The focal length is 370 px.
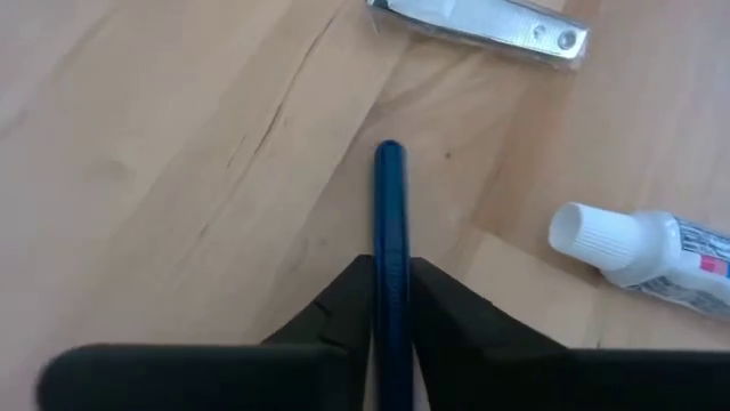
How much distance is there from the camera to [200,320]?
3.91 inches

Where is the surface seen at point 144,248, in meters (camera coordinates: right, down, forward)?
(-0.061, 0.011, 0.102)

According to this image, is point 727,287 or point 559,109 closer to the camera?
point 727,287

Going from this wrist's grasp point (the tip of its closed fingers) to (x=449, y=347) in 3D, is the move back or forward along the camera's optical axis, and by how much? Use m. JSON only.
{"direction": "back", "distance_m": 0.039}

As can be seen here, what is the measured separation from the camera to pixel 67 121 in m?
0.109

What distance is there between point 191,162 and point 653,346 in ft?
0.489

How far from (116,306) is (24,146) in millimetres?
55

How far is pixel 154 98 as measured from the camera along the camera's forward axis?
0.372 ft

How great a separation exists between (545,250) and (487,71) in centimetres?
6.4

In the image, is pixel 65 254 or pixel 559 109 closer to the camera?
pixel 65 254

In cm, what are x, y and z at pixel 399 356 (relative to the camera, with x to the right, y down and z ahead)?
(0.9, 3.6, 9.1)

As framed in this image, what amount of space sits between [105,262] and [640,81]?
0.186 meters

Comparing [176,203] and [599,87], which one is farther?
[599,87]

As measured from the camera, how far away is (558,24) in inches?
4.85

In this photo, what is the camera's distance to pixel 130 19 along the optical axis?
119mm

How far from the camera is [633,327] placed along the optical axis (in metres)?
0.112

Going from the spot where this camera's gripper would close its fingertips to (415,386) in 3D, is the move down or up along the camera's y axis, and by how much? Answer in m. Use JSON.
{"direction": "down", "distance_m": 0.028}

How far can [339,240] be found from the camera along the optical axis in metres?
0.108

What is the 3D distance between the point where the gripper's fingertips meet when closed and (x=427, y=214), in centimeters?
2.0

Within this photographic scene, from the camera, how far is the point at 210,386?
3.4cm

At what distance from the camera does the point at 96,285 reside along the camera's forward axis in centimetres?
9.9

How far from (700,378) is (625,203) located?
4.14 inches

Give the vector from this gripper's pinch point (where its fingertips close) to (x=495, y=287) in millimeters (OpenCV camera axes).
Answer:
(29, 5, 1)

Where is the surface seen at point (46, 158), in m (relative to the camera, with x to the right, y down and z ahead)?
(-0.091, -0.014, 0.105)

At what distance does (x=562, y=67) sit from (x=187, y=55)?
12.7cm
